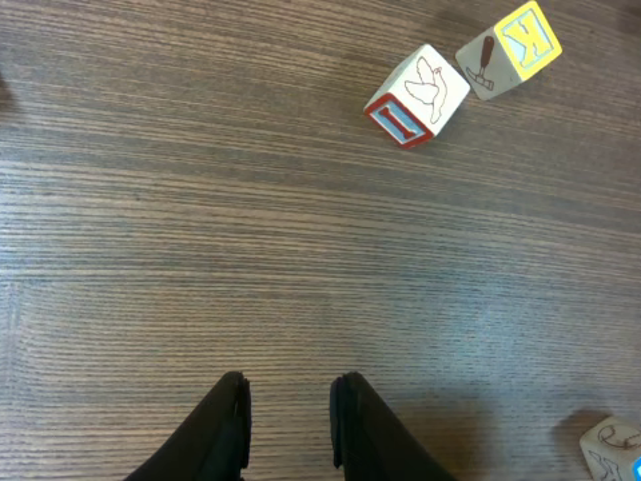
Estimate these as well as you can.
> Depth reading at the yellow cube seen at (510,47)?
Seen from the camera, the yellow cube seen at (510,47) lies at a depth of 20.6 cm.
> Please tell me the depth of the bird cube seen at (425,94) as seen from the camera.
The estimated depth of the bird cube seen at (425,94) from the camera is 19.2 cm.
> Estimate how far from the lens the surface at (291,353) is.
From the viewpoint of this photo, the surface at (291,353) is 20.3 cm away.
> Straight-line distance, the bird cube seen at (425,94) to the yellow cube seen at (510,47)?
From the bird cube seen at (425,94) to the yellow cube seen at (510,47) it is 5.2 cm.
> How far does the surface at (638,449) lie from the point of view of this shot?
The range from the camera to the surface at (638,449) is 23.1 cm.
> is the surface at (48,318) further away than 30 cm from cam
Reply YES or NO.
NO.
